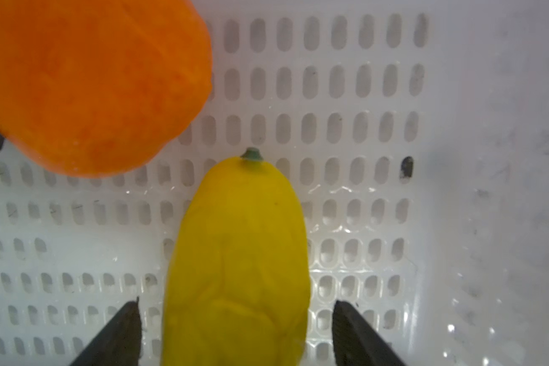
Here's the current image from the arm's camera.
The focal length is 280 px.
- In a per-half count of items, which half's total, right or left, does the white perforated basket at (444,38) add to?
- Right.
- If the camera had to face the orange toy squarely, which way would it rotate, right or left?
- Left.
